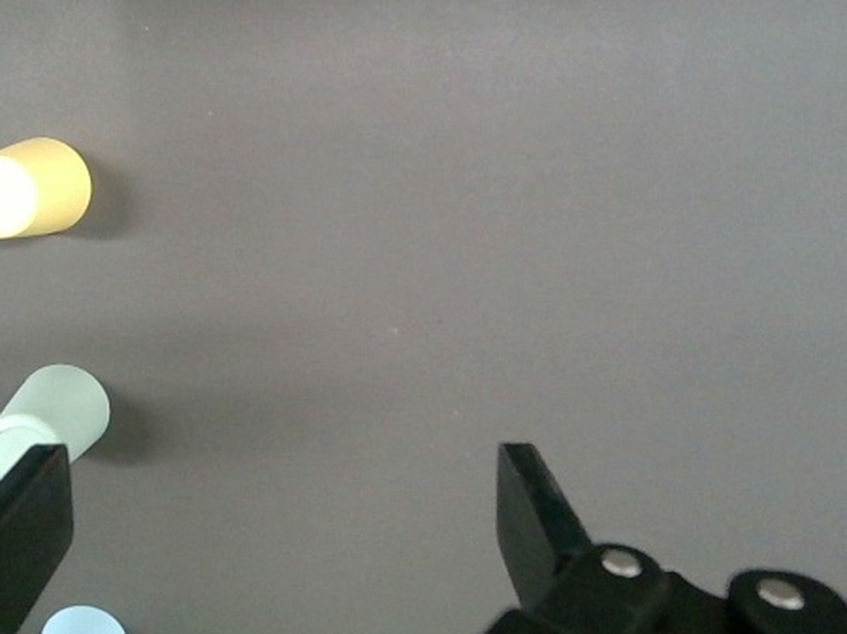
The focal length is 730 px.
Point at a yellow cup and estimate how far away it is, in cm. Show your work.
Pixel: (25, 190)
Opposite edges: (15, 143), (30, 234)
Span in the image = sqrt((30 - 15)^2 + (234 - 143)^2) = 92 px
True span: about 6.6 cm
Distance from the camera = focal length * true span / span in the image = 730 * 6.6 / 92 = 52.4 cm
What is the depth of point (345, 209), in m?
0.58
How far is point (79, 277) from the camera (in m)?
0.59
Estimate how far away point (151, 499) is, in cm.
61.1
